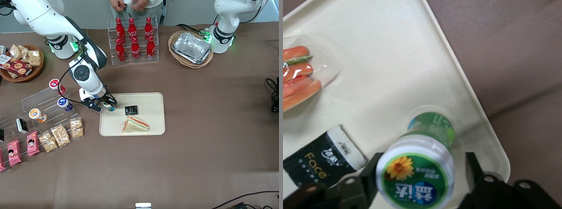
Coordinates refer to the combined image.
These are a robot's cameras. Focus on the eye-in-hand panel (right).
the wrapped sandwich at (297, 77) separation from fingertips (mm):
154
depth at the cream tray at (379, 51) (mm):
192
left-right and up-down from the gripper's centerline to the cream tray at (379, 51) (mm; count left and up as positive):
[52, 93]
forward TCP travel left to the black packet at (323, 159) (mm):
34
